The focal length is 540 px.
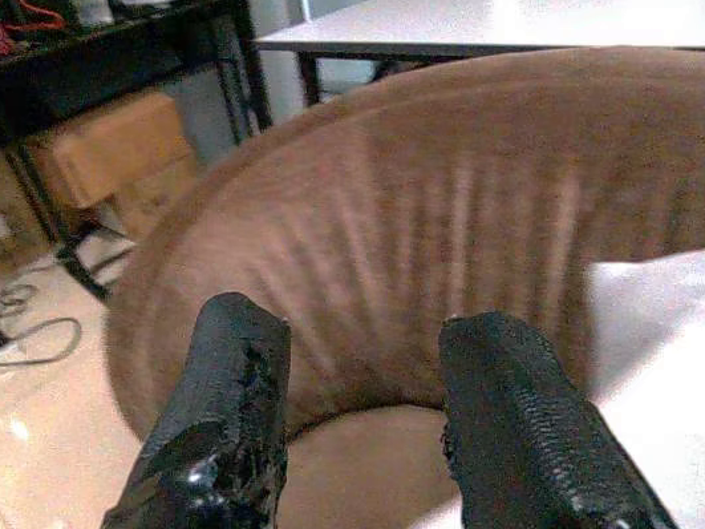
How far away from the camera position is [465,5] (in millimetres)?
918

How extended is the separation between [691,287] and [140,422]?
0.503 metres

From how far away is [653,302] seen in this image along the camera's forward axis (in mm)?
393

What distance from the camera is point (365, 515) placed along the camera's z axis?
21.06 inches

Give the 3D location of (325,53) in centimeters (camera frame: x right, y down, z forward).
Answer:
(-4.3, -33.6, 87.5)

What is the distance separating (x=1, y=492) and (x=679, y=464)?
4.174 feet

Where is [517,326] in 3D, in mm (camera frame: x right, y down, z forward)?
(27, 10, 89)

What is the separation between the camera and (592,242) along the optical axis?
50.9cm

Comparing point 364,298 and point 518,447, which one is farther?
point 364,298

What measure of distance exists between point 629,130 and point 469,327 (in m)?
0.482

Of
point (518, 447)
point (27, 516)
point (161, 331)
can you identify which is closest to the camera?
point (518, 447)

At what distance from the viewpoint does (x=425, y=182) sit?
22.38 inches

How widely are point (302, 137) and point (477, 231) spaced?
21.4 cm

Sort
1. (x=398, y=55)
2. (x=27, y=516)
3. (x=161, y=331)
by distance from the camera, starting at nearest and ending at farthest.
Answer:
1. (x=161, y=331)
2. (x=398, y=55)
3. (x=27, y=516)

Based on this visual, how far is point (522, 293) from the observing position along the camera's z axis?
21.41 inches

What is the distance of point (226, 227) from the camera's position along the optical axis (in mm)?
560

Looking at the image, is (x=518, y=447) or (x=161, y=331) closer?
(x=518, y=447)

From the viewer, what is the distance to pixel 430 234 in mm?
571

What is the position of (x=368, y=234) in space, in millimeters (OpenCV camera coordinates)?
(17, -32, 585)

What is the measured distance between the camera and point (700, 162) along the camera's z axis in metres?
0.466

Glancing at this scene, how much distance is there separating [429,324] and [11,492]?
1.014 m

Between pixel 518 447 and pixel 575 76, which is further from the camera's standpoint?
pixel 575 76

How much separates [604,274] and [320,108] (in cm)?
35.1
